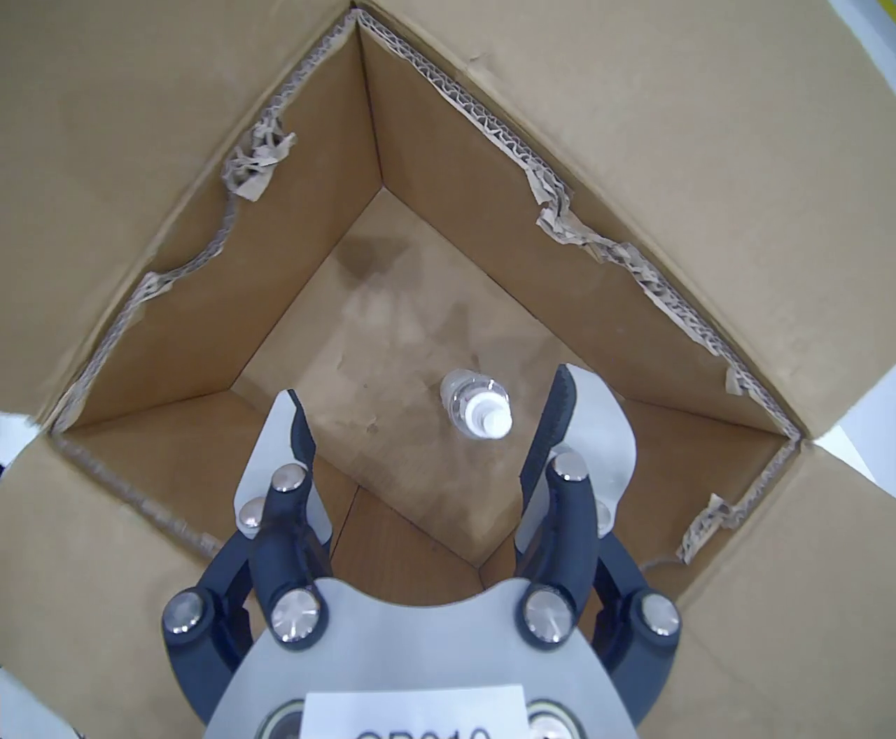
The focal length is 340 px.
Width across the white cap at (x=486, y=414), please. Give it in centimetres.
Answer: 2.6 cm
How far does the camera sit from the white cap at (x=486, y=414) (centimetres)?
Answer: 18.3 cm
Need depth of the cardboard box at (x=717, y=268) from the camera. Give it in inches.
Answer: 5.9 in
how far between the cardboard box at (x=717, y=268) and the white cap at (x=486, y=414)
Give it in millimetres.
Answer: 131 mm
